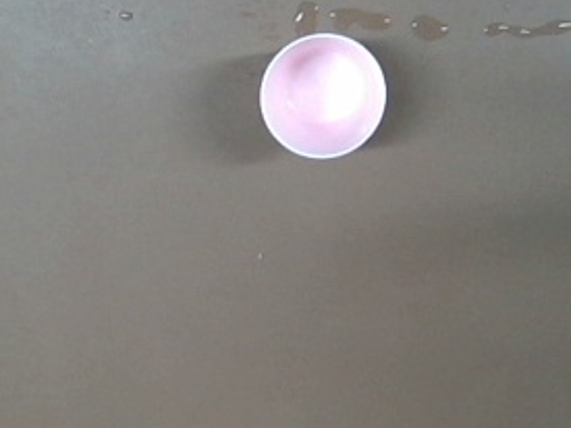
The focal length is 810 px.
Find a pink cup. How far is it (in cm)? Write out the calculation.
Pixel: (324, 94)
Edge pixels: (260, 96), (387, 96)
Size in the image = 387 − 260 = 127 px
Real size ≈ 8.0 cm
Depth = focal length × real size / size in the image = 810 × 8.0 / 127 = 51.0 cm
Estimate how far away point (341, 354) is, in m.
0.633
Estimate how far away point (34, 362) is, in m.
0.648
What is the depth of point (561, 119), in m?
0.575
